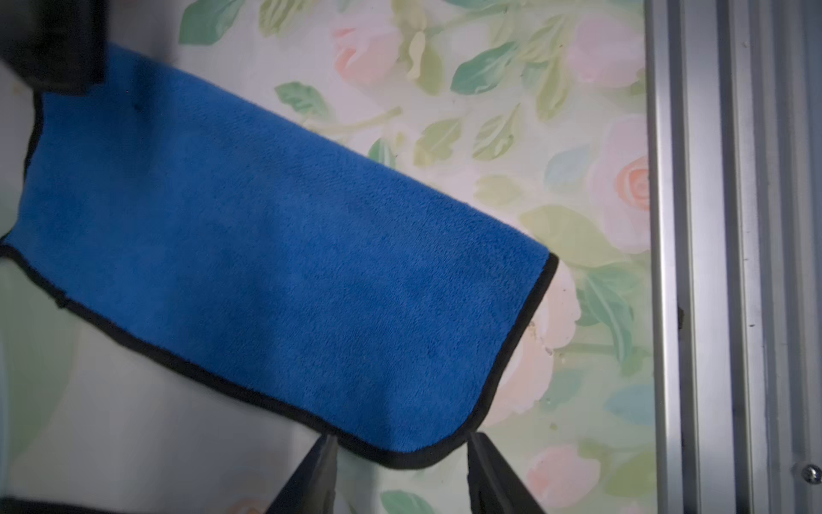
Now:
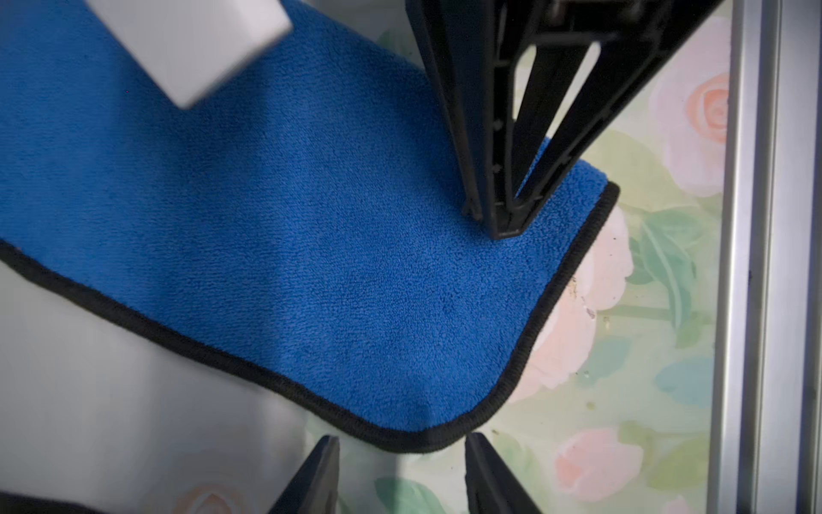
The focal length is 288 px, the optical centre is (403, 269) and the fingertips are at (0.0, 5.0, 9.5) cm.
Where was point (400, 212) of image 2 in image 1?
[391, 280]
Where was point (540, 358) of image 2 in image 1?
[509, 389]
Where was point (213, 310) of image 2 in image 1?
[253, 361]
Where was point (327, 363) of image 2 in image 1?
[339, 399]
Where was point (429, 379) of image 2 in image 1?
[419, 409]
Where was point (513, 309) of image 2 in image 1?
[483, 353]
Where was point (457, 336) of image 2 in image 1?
[439, 375]
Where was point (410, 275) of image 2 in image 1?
[401, 328]
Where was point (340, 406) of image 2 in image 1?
[350, 433]
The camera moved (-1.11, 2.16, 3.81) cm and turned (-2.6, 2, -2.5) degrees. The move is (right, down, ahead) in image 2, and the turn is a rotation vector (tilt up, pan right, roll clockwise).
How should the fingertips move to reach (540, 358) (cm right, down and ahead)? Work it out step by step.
Match in image 1: (509, 389)
Lens distortion: small
Without the rotation = (509, 389) rotated by (2.6, -2, 2.5) degrees = (491, 377)
Shift in x = 491 - 540 = -49 px
Pixels from centre = 491 - 403 = 88 px
Depth = (focal length * move right - pixels from centre * move ahead) / shift = (288 * (-1.11) - 88 * 3.81) / (-49) = (-319.68 - 335.28) / (-49) = -654.96 / (-49) = 13.4 cm
Right of the camera ~ 6.4 cm
Down from the camera ~ 3.9 cm
From the fingertips = (right, down, depth) - fingertips = (6.4, 3.9, 13.4) - (0.0, 5.0, 9.5) = (6.4, -1.1, 3.9) cm
If I closed now, would that point be between the fingertips? no
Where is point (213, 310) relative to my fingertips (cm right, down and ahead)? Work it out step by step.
Match in image 1: (253, 361)
Lens distortion: small, but non-square pixels can throw off triangulation
Depth by eye ~ 12.8 cm
Right of the camera = (x - centre x) * depth / focal length = (213 - 403) * 12.8 / 288 = -8.4 cm
Down from the camera = (y - centre y) * depth / focal length = (310 - 269) * 12.8 / 288 = 1.8 cm
From the fingertips = (right, down, depth) - fingertips = (-8.4, 1.8, 12.8) - (0.0, 5.0, 9.5) = (-8.4, -3.2, 3.3) cm
If I closed now, would that point be between the fingertips? no
